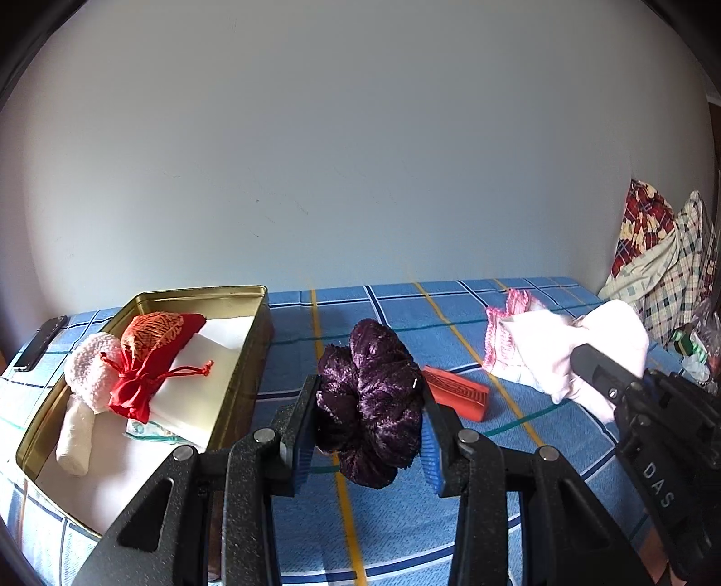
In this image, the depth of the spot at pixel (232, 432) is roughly 15 centimetres.
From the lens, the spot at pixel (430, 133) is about 34 centimetres away.
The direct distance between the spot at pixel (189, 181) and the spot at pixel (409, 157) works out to 30 centimetres.
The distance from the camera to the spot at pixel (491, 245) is 44 centimetres.
